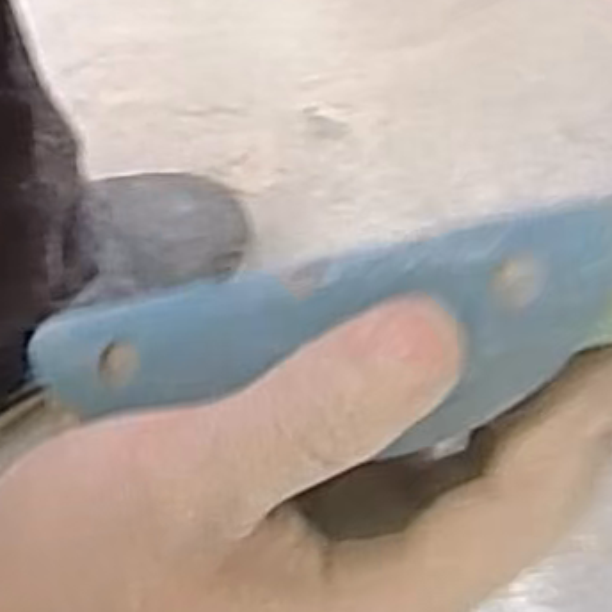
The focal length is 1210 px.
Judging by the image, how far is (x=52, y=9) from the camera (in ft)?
2.65

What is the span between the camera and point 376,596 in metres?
0.23

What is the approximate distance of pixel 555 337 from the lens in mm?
217

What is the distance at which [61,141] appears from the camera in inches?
20.58

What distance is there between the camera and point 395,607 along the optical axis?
0.739 ft

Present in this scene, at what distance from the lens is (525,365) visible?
0.22 m

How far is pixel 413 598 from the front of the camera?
0.739ft

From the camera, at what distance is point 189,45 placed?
792mm

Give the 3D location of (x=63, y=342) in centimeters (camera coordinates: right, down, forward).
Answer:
(-5.2, 0.8, 26.7)

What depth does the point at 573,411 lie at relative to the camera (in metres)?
0.23
